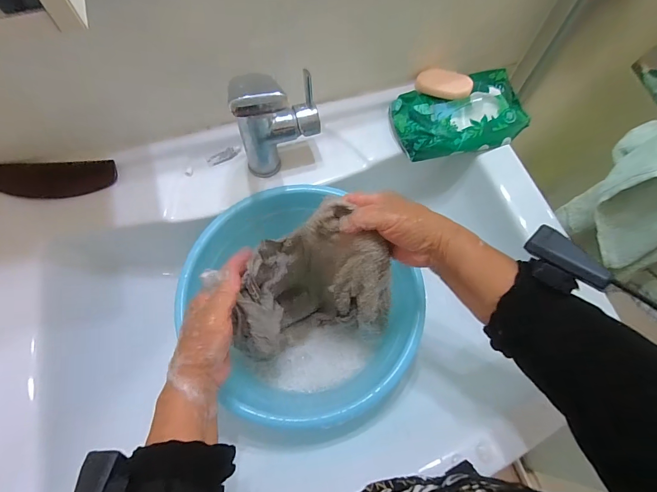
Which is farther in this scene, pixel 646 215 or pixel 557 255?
pixel 646 215

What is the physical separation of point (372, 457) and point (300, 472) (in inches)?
3.52

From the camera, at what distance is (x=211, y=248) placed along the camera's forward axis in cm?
51.4

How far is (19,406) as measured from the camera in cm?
40.9

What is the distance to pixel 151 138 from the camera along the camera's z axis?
554mm

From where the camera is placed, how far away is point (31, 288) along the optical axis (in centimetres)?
46.3

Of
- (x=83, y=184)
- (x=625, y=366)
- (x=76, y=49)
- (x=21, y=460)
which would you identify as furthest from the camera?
(x=83, y=184)

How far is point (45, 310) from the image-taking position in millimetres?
464

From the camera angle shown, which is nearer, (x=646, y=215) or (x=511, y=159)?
(x=646, y=215)

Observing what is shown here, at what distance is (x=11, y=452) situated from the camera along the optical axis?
391 mm

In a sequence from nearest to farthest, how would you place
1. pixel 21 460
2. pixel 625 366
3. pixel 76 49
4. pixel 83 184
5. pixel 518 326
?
1. pixel 625 366
2. pixel 518 326
3. pixel 21 460
4. pixel 76 49
5. pixel 83 184

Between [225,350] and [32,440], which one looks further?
[32,440]

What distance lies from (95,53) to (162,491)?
530 mm

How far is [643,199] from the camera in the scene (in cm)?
42.1

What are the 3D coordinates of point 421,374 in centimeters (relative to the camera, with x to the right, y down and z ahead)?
(14.1, 19.5, 54.1)

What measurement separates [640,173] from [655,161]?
20 millimetres

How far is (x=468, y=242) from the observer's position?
1.139 ft

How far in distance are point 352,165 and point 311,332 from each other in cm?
27.6

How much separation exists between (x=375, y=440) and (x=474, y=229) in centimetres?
37.6

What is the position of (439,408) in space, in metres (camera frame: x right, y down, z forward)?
(0.145, 0.211, 0.464)

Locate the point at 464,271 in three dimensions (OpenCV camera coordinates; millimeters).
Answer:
(133, 25, 345)

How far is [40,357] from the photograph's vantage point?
1.446 feet

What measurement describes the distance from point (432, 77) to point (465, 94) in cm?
6.5
